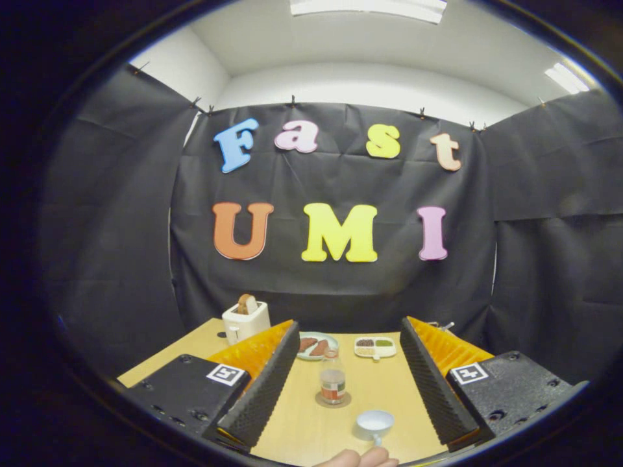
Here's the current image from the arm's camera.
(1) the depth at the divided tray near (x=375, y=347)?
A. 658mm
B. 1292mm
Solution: A
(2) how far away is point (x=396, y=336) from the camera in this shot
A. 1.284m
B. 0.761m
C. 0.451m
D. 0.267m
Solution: B
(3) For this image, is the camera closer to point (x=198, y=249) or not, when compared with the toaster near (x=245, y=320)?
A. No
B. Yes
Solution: A
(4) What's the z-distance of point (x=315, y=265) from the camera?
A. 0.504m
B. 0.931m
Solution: B
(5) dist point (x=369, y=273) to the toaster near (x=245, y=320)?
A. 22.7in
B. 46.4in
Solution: A
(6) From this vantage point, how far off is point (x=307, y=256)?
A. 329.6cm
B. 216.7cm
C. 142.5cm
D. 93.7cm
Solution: D
